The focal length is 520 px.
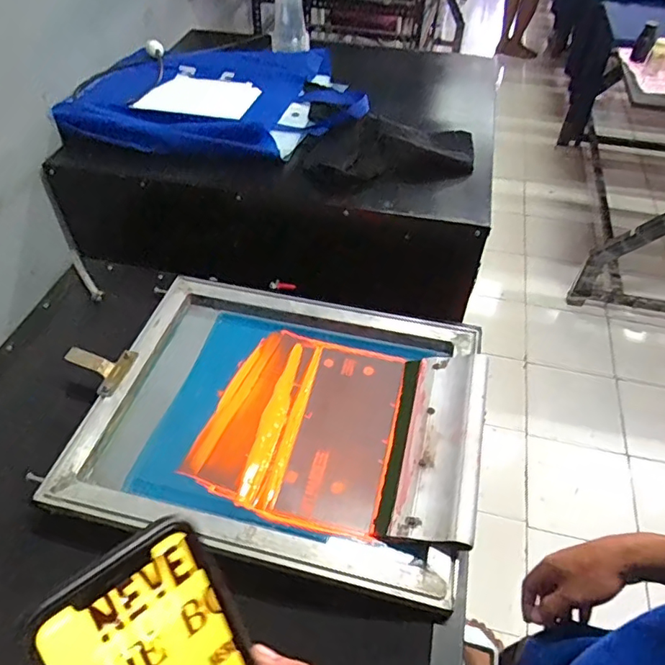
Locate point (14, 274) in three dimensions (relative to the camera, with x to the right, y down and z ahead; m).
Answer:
(-0.601, -0.109, 0.989)

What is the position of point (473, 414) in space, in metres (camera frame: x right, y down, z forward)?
(0.195, 0.113, 0.723)

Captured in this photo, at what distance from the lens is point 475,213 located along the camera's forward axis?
0.934 meters

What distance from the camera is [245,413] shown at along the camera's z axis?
767 millimetres

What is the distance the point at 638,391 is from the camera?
6.166 ft

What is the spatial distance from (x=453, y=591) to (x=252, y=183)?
2.531 feet

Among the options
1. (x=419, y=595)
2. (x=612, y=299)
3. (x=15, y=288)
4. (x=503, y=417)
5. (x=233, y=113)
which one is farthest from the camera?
(x=612, y=299)

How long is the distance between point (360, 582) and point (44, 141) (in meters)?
0.958

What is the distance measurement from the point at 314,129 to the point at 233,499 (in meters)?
0.733

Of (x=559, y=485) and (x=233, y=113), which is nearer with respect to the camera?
(x=233, y=113)

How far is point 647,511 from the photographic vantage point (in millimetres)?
1759

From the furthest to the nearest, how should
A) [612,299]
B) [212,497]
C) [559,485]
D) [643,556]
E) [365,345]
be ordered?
[612,299] > [559,485] > [365,345] > [212,497] > [643,556]

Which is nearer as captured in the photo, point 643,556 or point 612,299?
point 643,556

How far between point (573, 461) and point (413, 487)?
130.4 cm

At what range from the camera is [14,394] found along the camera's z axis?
2.673ft

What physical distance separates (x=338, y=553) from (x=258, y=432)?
209mm

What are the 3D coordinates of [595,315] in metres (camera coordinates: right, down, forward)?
(1.104, -0.071, 2.199)

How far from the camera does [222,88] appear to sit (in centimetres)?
115.7

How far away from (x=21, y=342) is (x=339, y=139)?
2.219ft

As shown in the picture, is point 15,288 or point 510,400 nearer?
point 15,288

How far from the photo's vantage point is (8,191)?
0.956 m

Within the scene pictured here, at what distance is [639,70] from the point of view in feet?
4.959

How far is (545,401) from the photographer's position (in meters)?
1.856
